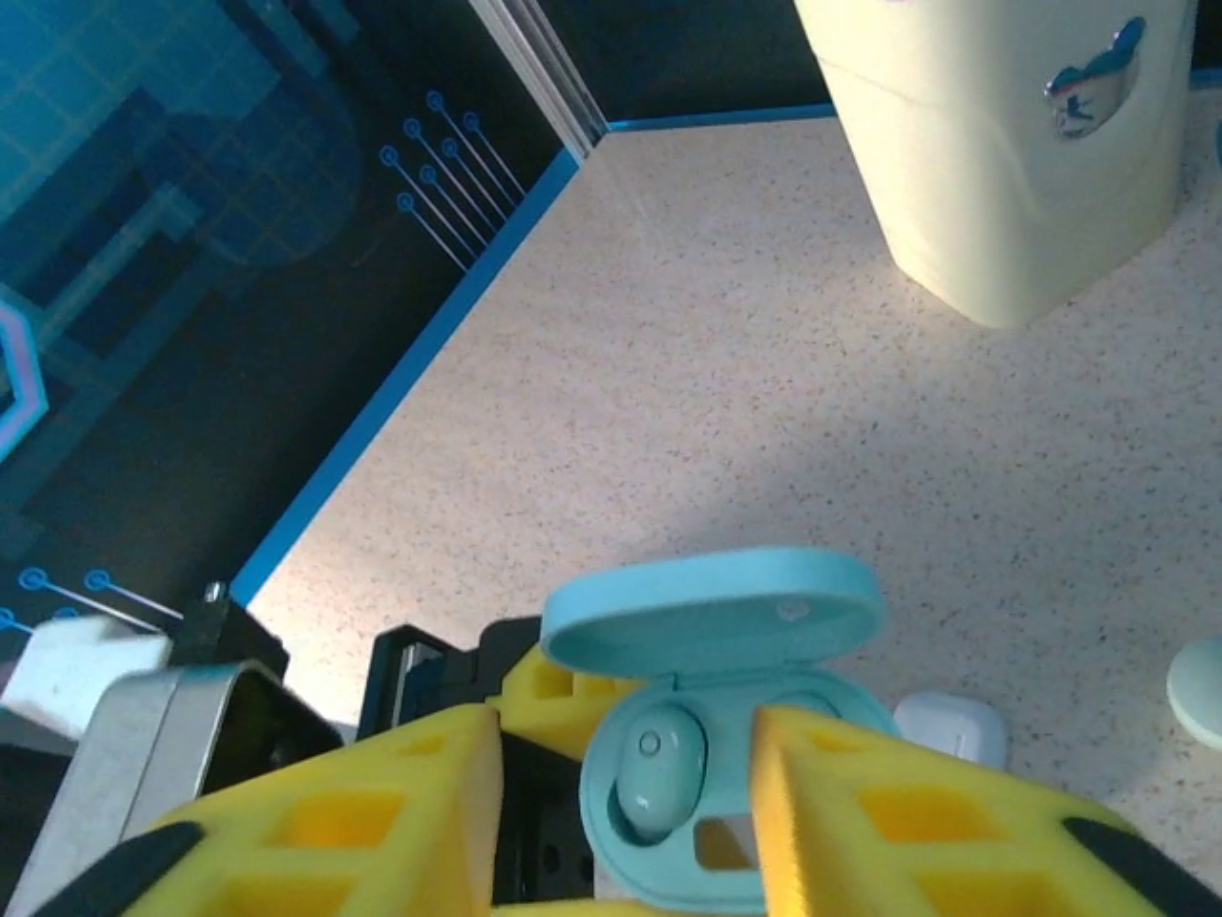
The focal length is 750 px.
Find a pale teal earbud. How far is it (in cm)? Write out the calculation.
Pixel: (659, 782)
Edge pixels: (648, 843), (673, 706)
Size in the image = √((673 − 648)² + (843 − 706)²) = 139 px
Actual size ≈ 2.4 cm
Distance = focal length × actual size / size in the image = 750 × 2.4 / 139 = 12.9 cm
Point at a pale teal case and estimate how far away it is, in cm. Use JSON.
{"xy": [728, 631], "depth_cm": 13.3}
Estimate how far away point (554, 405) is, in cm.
57.6
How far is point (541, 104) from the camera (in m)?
0.787
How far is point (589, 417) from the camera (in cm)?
54.8
